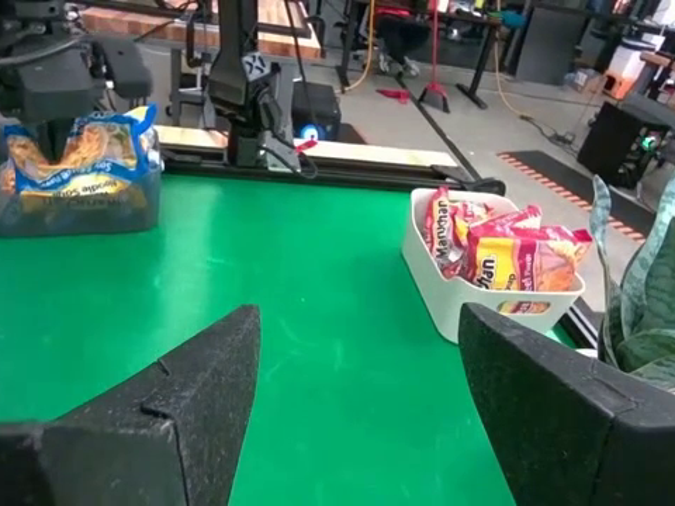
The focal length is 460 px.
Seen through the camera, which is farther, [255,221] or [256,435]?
[255,221]

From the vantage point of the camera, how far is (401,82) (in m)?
4.68

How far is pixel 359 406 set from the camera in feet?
1.28

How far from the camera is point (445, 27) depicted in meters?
4.63

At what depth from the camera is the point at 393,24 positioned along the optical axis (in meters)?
4.58

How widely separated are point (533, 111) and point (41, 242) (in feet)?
16.27

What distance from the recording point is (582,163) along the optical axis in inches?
139.30

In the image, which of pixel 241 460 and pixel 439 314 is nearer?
pixel 241 460

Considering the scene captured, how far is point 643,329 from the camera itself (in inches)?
12.39

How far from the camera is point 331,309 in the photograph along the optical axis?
483 millimetres

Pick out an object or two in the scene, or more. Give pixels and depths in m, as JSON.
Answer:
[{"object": "grey bin", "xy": [63, 203], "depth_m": 0.478}]

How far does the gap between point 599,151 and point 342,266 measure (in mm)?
3521

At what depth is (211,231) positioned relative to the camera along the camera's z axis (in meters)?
0.56

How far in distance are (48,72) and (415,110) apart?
12.933 ft

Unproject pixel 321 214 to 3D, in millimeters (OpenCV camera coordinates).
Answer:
(-23, -54, 643)

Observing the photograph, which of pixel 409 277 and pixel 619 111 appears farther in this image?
pixel 619 111

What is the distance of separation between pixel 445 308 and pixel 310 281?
0.488ft

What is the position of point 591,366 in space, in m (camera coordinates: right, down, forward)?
(0.042, 0.019, 0.077)
